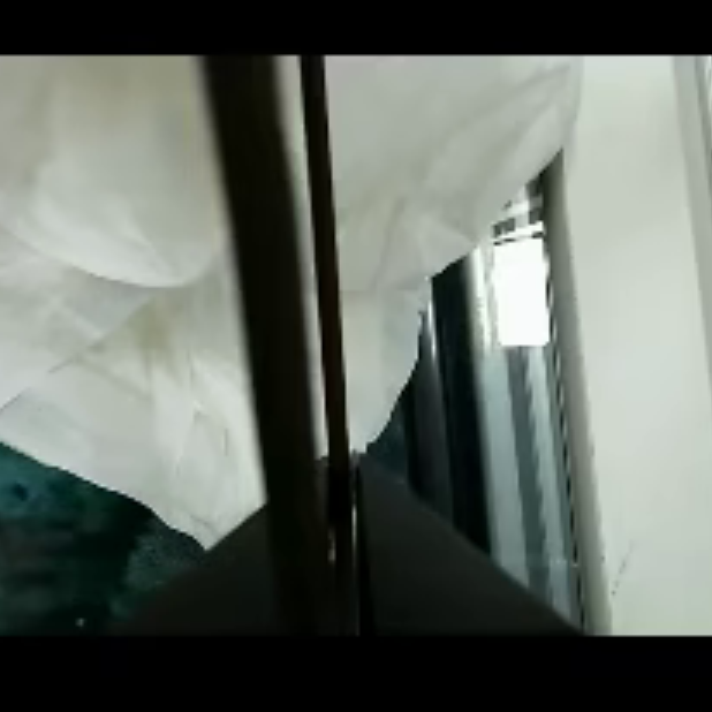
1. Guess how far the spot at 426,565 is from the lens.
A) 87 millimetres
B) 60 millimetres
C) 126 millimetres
C
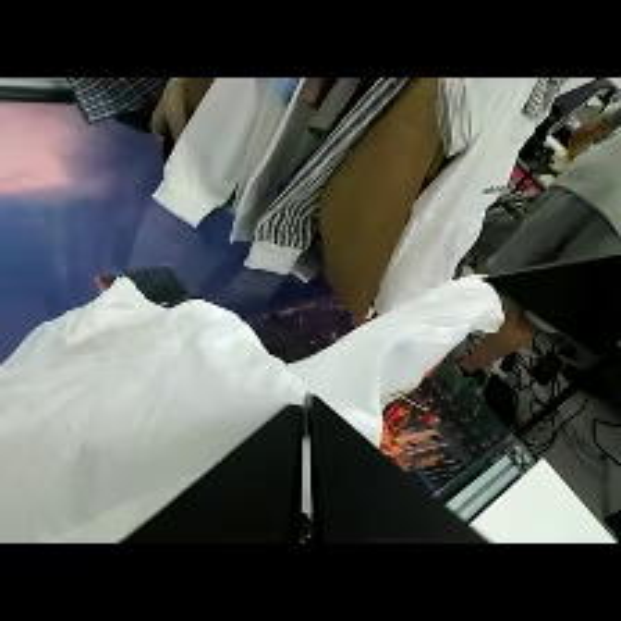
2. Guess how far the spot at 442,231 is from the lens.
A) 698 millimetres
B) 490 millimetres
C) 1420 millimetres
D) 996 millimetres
D
